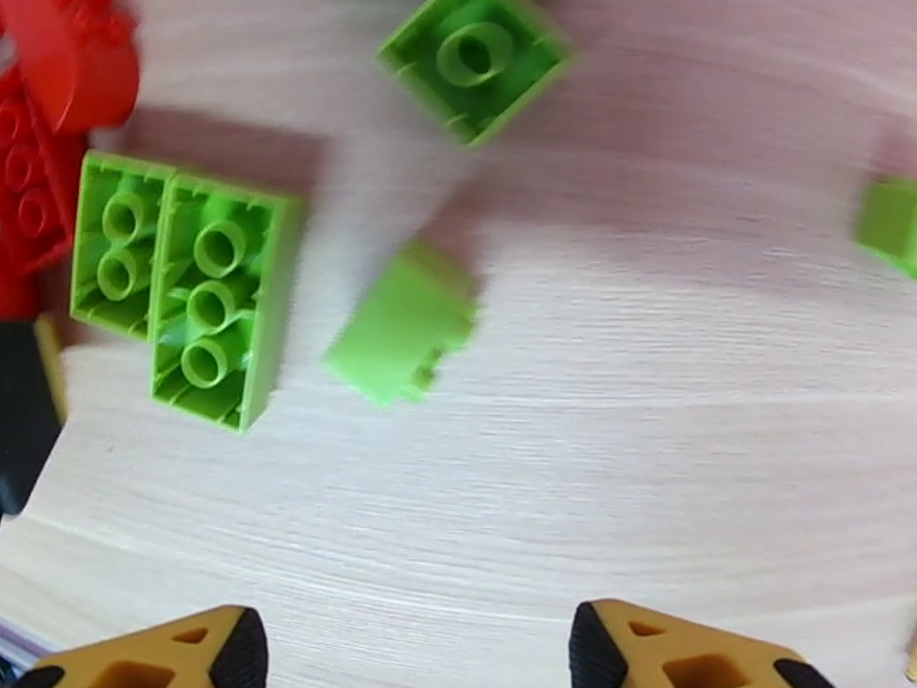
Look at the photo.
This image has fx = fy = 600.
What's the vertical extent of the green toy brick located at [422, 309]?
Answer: 3.2 centimeters
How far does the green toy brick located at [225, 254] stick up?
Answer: 2.3 centimeters
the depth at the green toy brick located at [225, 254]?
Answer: 14.7 centimeters
